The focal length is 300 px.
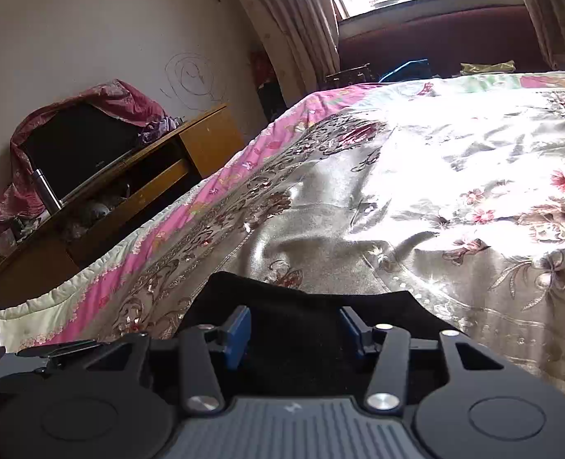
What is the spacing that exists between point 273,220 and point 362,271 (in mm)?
189

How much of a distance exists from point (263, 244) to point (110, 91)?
4.583 feet

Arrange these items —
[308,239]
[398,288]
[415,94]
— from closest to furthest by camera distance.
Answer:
[398,288] → [308,239] → [415,94]

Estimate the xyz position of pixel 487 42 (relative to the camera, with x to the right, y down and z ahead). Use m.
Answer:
(1.202, -1.127, 1.257)

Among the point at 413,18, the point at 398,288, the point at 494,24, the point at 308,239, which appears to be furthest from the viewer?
the point at 413,18

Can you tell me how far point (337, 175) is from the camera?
1.609 ft

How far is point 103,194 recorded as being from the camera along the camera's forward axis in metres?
1.062

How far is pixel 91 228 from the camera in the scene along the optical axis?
0.947 m

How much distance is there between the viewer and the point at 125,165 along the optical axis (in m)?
1.058

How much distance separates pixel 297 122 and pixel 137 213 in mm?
679

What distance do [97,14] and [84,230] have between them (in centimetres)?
137.5

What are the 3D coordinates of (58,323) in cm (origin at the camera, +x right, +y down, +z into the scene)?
(-44.1, 17.8, 46.0)

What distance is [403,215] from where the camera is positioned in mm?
334

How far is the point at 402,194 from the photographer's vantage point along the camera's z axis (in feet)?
1.224

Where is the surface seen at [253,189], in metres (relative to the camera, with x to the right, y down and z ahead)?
(-0.057, -0.078, 0.592)

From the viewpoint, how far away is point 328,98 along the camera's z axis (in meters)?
1.128

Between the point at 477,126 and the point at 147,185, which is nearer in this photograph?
the point at 477,126

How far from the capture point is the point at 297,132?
0.905 metres

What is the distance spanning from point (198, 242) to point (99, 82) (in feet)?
4.832

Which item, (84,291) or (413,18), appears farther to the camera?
(413,18)

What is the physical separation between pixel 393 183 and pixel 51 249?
3.497 feet

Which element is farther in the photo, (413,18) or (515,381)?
(413,18)

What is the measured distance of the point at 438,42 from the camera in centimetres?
144.4
